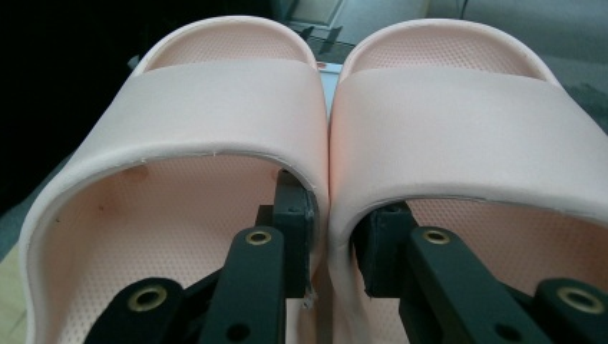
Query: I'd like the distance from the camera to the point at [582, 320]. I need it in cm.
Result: 5.1 cm
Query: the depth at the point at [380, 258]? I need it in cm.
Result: 7.9 cm
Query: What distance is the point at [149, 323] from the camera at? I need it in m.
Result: 0.052 m
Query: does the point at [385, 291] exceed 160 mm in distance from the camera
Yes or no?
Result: No
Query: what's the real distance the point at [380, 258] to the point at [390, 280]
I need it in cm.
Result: 0.7 cm
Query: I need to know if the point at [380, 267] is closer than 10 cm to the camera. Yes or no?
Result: Yes
